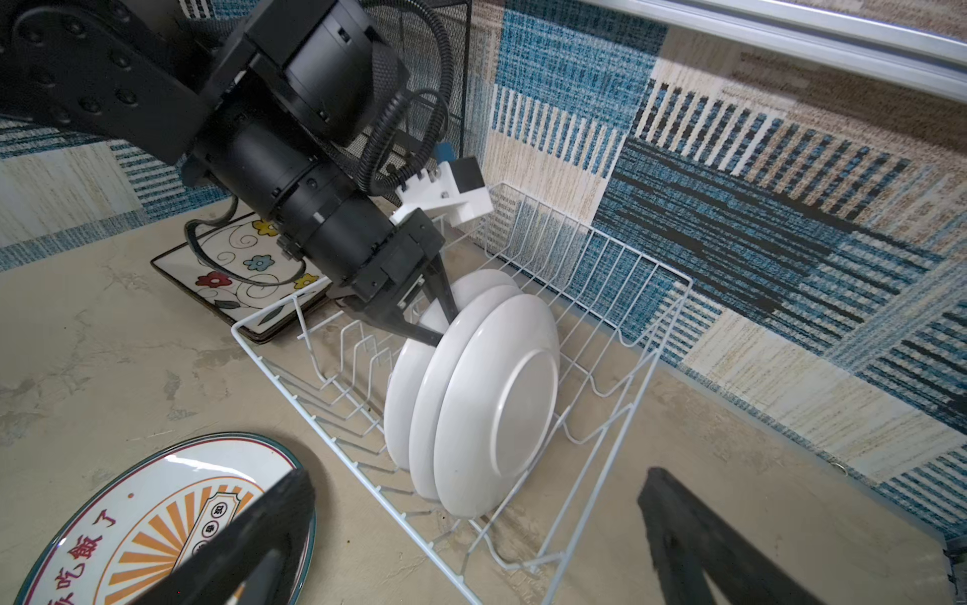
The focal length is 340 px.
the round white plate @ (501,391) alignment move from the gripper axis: right by 2.1cm; down by 9.7cm
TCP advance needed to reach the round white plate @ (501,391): 14.9cm
